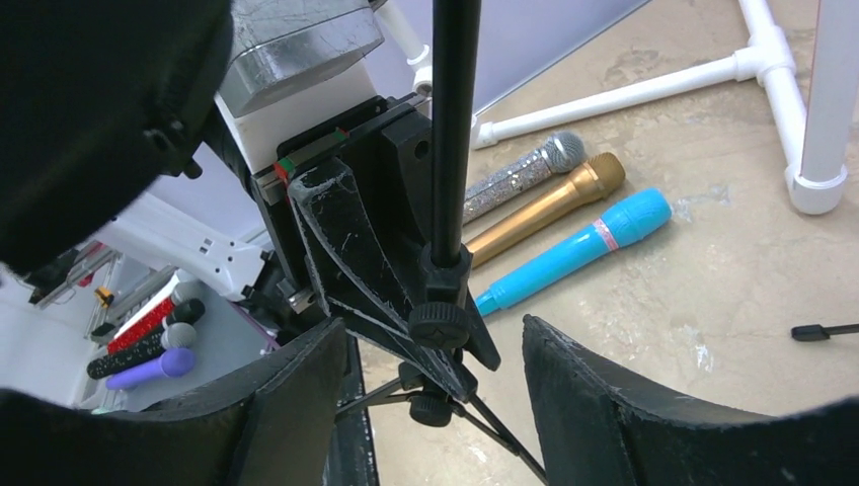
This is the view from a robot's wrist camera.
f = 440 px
Which way in the frame, right or left, does the silver glitter microphone @ (521, 172) need to be nudged to align with the gripper?
Answer:
Left
Is the blue microphone @ (578, 248) farther left than the robot hand?
Answer:
Nope
Horizontally in the frame, is the gold microphone @ (548, 208) to the right or left of the hand?
Answer:
Right
Vertically in the frame, which direction is the silver glitter microphone @ (521, 172) from the blue microphone @ (578, 248): down or up?
Answer:
Up
